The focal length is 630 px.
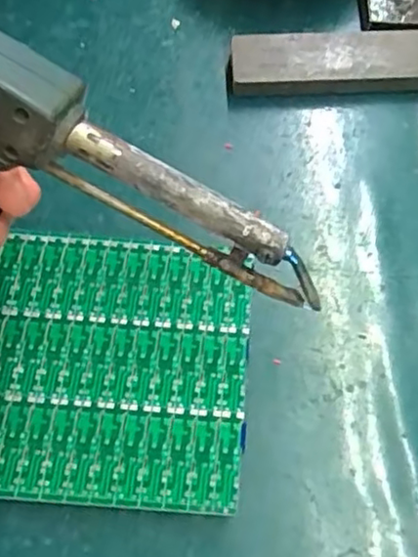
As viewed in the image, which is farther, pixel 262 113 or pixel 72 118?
pixel 262 113

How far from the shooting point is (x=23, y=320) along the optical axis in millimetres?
318

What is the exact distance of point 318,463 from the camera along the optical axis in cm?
30.8

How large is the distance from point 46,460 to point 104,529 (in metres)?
0.041

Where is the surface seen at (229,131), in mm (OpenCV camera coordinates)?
(13, -88, 371)

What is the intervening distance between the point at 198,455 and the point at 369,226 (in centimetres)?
15.3

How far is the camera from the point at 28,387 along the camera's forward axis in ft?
1.010

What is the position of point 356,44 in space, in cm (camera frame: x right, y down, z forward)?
(8.9, -14.2, 36.6)

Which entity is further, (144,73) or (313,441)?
(144,73)

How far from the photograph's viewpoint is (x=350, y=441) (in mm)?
312

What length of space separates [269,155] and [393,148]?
7.4 centimetres

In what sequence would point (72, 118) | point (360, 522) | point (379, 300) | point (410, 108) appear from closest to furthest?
1. point (72, 118)
2. point (360, 522)
3. point (379, 300)
4. point (410, 108)

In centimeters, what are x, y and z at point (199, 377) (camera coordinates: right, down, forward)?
(-0.4, 4.6, 30.9)

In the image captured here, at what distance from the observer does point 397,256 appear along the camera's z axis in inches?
13.49

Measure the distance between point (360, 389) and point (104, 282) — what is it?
5.46 inches

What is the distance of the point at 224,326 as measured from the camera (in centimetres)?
31.7

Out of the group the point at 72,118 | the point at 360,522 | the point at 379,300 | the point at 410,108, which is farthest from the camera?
the point at 410,108

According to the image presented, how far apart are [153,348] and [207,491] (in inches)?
2.72

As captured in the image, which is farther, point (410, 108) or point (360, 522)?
point (410, 108)

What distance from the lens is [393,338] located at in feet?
1.078

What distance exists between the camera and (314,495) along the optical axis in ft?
0.997

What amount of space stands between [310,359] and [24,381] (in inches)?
5.44

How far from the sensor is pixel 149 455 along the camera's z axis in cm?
29.8
